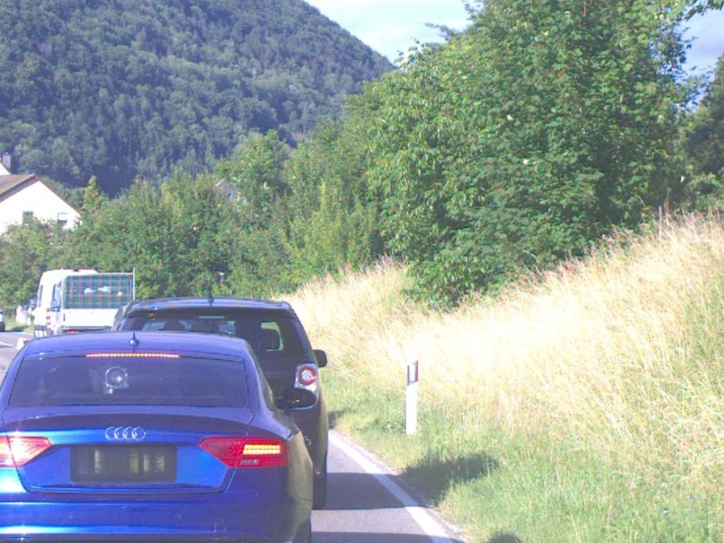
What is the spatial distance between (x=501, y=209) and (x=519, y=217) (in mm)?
752

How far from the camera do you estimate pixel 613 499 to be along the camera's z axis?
17633 mm

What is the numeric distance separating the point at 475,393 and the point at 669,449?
12041 mm

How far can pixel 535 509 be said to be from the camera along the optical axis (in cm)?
1864

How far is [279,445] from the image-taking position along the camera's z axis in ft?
42.1

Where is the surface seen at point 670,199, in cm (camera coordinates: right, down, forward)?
(608, -140, 5369)

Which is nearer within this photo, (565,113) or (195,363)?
(195,363)

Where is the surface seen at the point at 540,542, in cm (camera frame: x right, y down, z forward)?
(110, 166, 1669)

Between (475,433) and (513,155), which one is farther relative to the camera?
(513,155)

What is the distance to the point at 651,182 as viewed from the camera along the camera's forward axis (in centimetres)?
5247

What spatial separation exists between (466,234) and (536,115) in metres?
9.27

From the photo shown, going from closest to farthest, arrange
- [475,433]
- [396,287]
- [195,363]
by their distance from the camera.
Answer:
[195,363] < [475,433] < [396,287]

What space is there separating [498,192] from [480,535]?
131ft

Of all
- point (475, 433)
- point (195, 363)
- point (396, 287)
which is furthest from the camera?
point (396, 287)

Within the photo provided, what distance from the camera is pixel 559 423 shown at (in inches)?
1018

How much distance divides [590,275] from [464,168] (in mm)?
14269

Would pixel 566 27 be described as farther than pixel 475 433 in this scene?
Yes

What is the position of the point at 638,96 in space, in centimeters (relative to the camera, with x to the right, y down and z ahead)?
(527, -331, 5193)

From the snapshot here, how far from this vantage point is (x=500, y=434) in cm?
2699

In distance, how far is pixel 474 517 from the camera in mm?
20017

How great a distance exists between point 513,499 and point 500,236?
1292 inches

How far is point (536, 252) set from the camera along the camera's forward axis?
51.9 m

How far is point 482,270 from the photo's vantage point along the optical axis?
196 ft
